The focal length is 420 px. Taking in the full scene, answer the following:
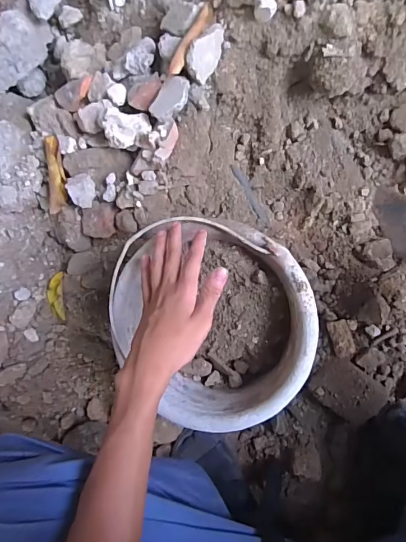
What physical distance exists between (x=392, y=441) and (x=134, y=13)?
729 millimetres

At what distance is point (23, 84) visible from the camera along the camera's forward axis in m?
0.673

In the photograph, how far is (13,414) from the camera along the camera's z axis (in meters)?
0.743

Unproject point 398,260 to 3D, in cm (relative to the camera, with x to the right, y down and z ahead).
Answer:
(28.6, -1.5, 60.5)

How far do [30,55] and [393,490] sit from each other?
0.833 meters

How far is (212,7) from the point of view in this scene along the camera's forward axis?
21.16 inches

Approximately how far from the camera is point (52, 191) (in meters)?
0.612

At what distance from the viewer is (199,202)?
0.613m

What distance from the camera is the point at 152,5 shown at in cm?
59.6

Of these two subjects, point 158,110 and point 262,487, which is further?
point 262,487

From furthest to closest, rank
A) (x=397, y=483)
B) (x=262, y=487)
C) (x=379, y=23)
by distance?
1. (x=262, y=487)
2. (x=397, y=483)
3. (x=379, y=23)

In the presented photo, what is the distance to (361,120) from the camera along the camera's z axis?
61.3 cm

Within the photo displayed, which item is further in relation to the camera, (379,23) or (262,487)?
(262,487)

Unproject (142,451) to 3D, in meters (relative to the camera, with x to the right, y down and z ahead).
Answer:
(-0.056, 0.169, 0.382)

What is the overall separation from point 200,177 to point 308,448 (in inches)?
17.40

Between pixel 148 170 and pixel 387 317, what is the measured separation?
0.394m

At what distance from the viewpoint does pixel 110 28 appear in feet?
2.061

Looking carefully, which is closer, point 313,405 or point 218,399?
point 218,399

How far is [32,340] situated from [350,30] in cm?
64.6

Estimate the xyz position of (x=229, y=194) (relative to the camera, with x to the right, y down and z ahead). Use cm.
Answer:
(3.9, -11.1, 62.0)

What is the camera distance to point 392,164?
0.619m

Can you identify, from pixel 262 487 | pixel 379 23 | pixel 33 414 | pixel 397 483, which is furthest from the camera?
pixel 33 414

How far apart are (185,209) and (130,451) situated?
35.4 centimetres
